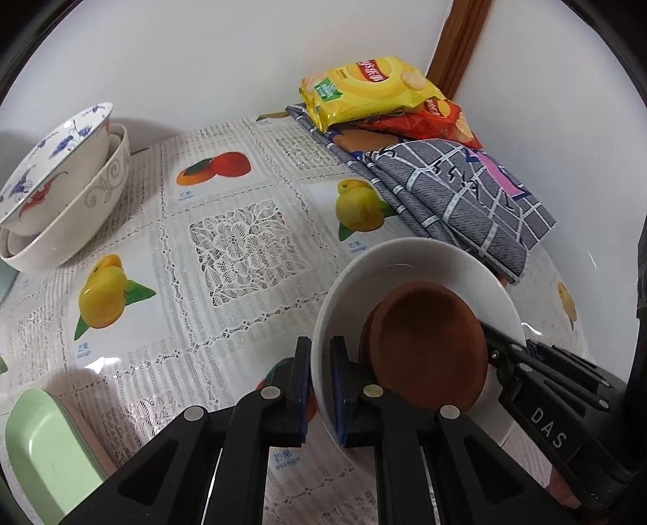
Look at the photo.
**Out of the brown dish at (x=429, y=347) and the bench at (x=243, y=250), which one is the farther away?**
the bench

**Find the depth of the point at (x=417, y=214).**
about 213 millimeters

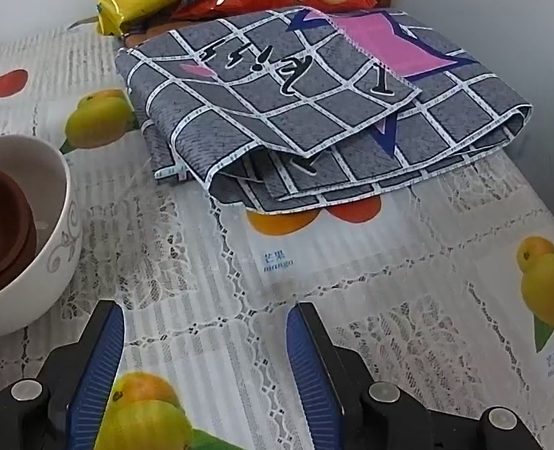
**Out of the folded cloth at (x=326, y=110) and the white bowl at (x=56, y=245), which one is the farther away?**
the folded cloth

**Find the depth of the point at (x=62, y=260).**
about 175 millimeters

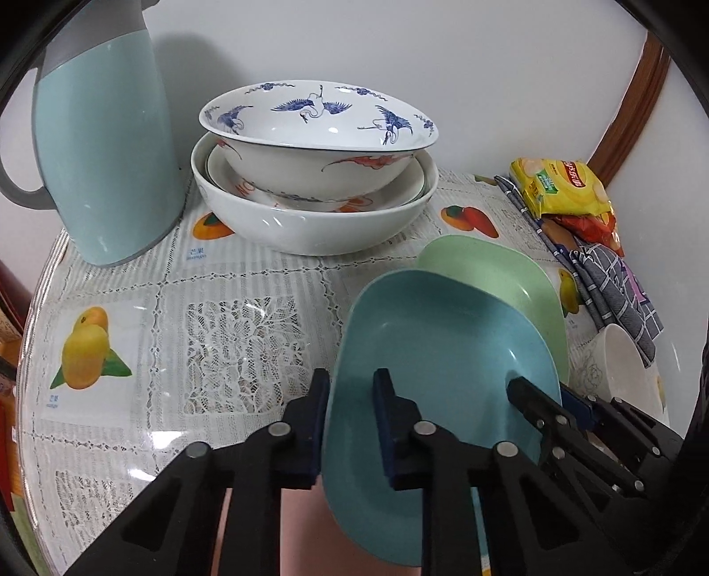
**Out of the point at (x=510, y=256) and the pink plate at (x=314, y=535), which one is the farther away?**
the point at (x=510, y=256)

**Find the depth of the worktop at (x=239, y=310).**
about 171 millimeters

